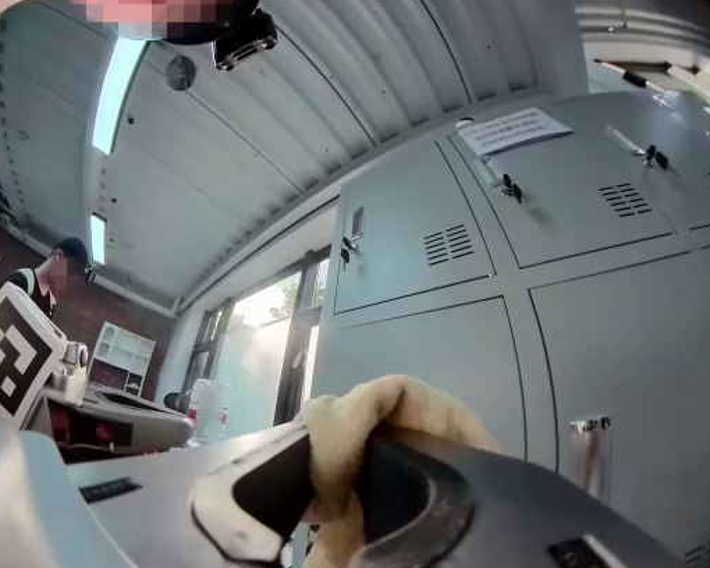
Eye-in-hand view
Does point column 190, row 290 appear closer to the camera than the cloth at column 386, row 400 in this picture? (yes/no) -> No
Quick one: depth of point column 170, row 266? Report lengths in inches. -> It's about 99.1 in away.
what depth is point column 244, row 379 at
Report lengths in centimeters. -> 169.9 cm.
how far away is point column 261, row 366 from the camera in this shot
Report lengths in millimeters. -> Looks like 1640 mm.
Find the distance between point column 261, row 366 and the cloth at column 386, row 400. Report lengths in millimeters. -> Best guess: 1892 mm.
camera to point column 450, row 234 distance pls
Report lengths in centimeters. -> Looks like 31.4 cm.
